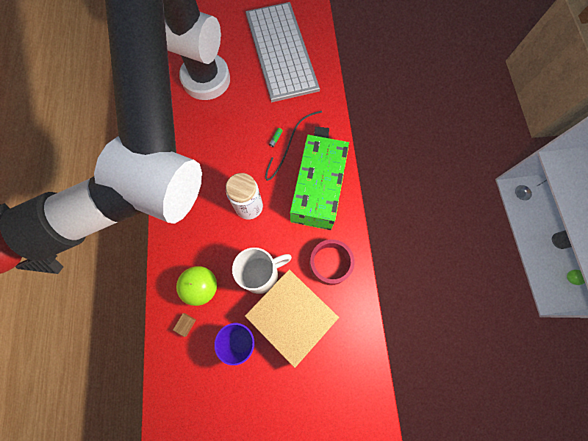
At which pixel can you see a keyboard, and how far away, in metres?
(281,52), 0.856 metres

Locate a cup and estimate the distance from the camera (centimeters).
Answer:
(234,344), 66.5 centimeters

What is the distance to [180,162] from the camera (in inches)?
16.71

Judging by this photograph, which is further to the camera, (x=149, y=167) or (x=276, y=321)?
(x=276, y=321)

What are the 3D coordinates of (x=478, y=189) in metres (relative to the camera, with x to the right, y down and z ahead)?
(0.902, -0.153, 1.575)

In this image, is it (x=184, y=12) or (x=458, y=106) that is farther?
(x=458, y=106)

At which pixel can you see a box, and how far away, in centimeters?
(319, 182), 68.5 centimeters

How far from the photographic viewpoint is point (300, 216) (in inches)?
26.79

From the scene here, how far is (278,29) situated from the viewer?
877mm

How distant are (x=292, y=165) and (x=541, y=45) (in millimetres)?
1572

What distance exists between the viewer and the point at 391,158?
1623 millimetres

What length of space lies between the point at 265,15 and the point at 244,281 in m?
0.728

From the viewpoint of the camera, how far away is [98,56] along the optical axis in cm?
103.7

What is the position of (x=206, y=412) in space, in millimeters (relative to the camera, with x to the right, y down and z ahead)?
(-172, 379, 633)

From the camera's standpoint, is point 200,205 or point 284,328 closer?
point 284,328

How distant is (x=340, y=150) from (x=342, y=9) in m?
1.619

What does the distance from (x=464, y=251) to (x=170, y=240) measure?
1.313m

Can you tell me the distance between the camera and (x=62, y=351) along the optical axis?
0.756 metres

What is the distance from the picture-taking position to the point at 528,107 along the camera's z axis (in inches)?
65.11

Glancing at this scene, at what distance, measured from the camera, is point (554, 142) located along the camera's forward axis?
48.83 inches
